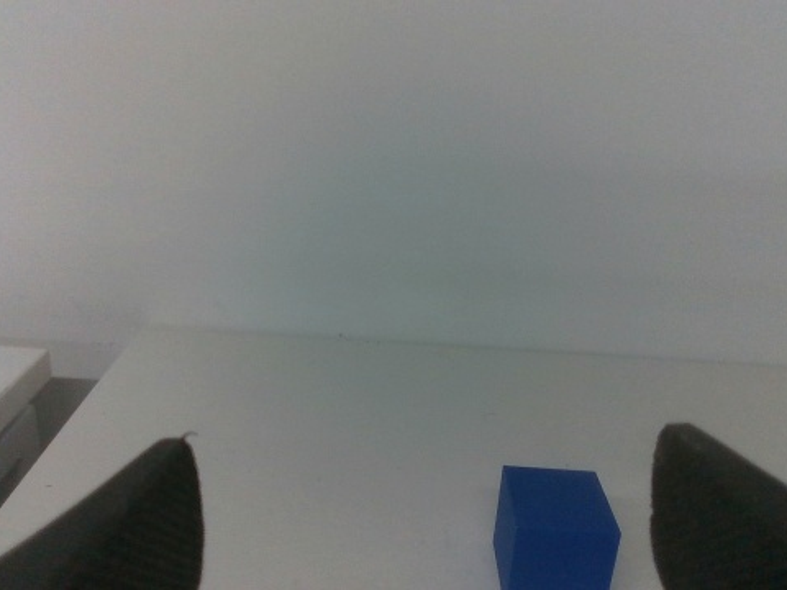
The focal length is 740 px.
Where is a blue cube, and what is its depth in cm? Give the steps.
Location: (556, 538)
Edge pixels: (495, 527), (618, 527)
Size in the image = 618 - 495 = 123 px
True size ≈ 6.3 cm
Distance = focal length × true size / size in the image = 740 × 6.3 / 123 = 37.9 cm
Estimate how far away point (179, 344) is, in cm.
62.3
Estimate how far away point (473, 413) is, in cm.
54.9
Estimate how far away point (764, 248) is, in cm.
61.8
